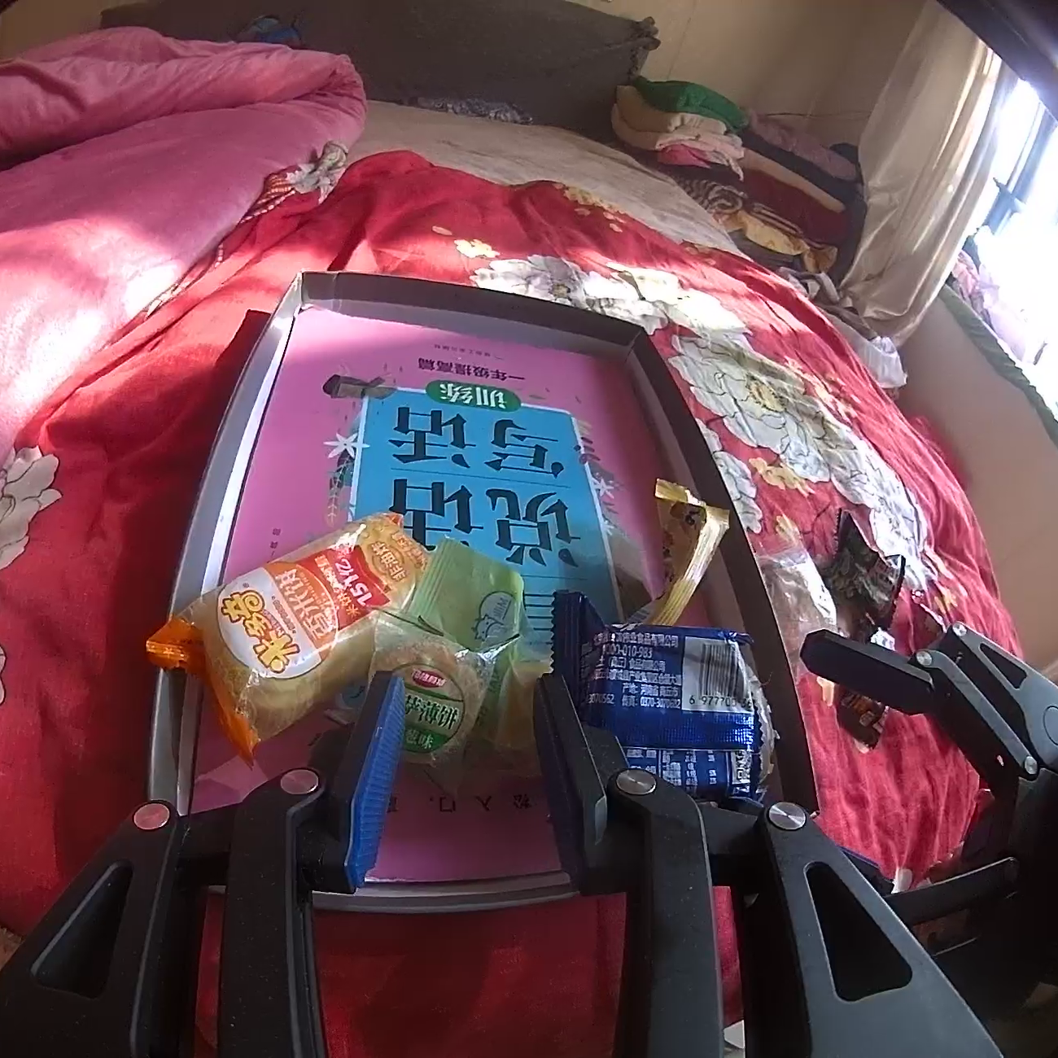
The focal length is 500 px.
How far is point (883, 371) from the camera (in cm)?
99.5
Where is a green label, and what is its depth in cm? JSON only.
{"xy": [494, 398], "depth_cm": 26.1}
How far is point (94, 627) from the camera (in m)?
0.15
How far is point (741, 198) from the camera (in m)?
1.14
